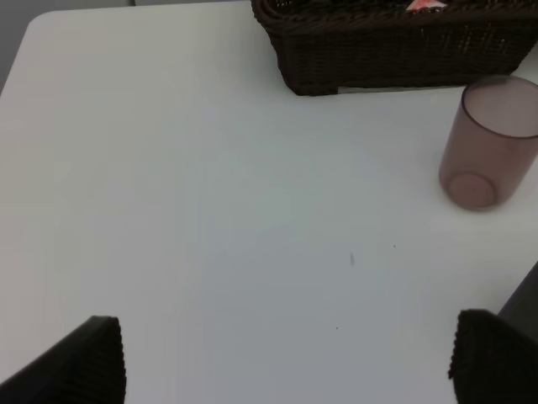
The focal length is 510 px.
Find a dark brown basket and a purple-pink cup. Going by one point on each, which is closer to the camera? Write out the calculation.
Dark brown basket: pixel (395, 50), depth ≈ 50.5 cm
Purple-pink cup: pixel (489, 141), depth ≈ 39.1 cm
Depths: 39.1 < 50.5
Answer: purple-pink cup
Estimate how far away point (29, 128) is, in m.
0.545
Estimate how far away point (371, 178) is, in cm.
49.0
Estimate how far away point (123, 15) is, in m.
0.681
